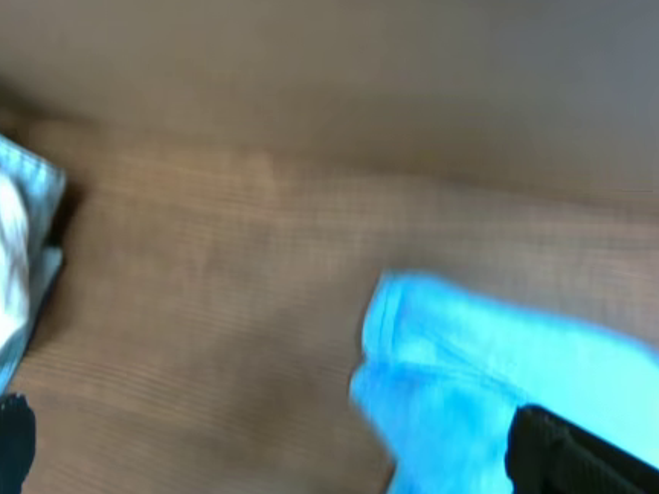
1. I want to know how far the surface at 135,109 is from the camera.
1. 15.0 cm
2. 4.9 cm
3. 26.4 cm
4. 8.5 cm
3
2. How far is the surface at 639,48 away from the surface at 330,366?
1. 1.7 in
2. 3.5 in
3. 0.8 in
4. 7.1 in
4
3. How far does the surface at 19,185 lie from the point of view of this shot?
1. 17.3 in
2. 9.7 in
2
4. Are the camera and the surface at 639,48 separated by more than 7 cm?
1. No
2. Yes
2
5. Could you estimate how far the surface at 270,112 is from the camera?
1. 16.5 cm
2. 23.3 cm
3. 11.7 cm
2
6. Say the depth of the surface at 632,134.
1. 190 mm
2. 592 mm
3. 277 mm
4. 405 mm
1
